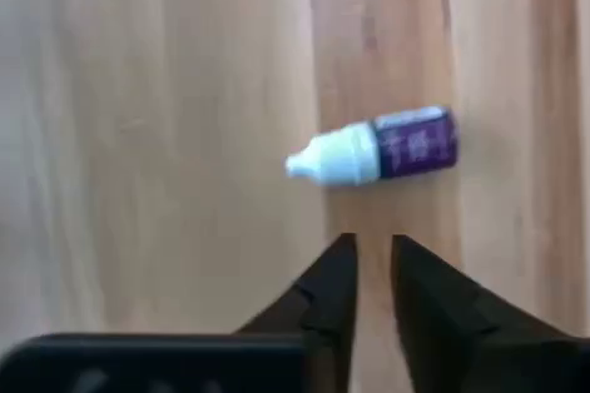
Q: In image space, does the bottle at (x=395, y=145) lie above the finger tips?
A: Yes.
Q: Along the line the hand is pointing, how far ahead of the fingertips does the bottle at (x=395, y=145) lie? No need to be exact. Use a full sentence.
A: Measured along the approach axis, the fingertips are short of the bottle at (x=395, y=145) by 2 cm.
